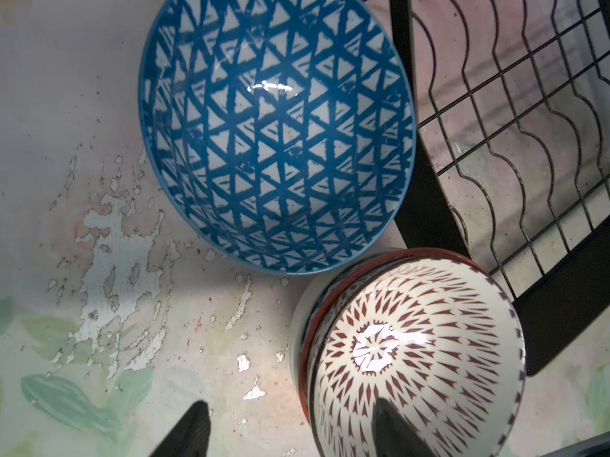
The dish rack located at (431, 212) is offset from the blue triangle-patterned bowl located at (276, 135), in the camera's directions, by 93 mm to the right, 40 mm down and 6 mm forward.
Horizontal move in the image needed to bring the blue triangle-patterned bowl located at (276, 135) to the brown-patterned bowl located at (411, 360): right.
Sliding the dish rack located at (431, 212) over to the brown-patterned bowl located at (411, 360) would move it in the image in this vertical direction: down.
